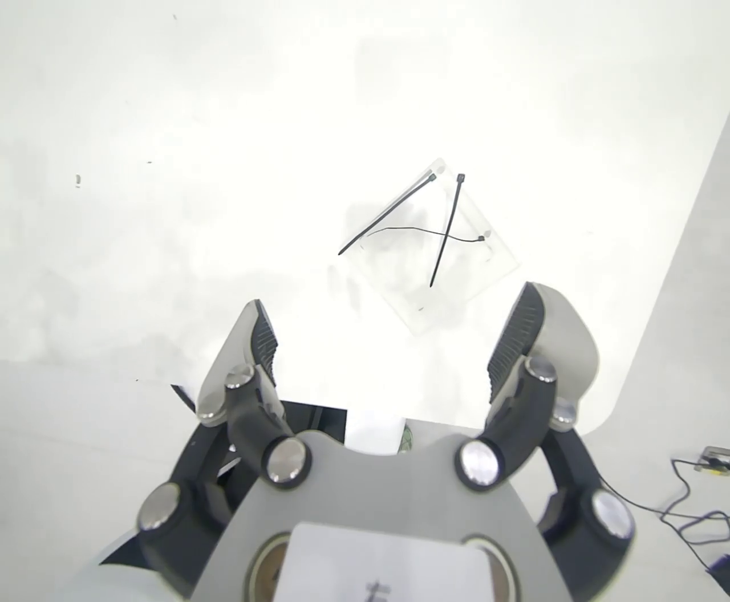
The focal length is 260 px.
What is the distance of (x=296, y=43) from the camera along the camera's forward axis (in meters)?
0.188

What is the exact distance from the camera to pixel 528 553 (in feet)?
0.153

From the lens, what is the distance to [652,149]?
0.185 m

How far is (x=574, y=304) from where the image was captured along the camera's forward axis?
0.724 feet

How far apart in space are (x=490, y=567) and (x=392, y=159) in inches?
8.58

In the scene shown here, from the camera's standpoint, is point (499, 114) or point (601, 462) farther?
point (601, 462)

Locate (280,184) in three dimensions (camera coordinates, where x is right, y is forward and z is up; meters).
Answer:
(-0.091, 0.218, 0.083)

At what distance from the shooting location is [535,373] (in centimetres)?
7.3

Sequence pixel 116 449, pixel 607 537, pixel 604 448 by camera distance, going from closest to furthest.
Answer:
pixel 607 537
pixel 604 448
pixel 116 449

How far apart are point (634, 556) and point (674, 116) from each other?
195.1 cm

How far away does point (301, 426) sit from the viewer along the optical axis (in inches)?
24.60

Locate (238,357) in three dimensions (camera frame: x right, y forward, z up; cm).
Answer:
(-5.3, 9.1, -2.7)

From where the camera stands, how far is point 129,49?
200 millimetres

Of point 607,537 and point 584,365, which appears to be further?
point 584,365

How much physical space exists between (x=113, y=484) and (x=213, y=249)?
2.071 meters

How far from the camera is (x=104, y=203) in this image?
0.237m

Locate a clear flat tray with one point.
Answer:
(496,257)

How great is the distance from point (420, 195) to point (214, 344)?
0.257 m
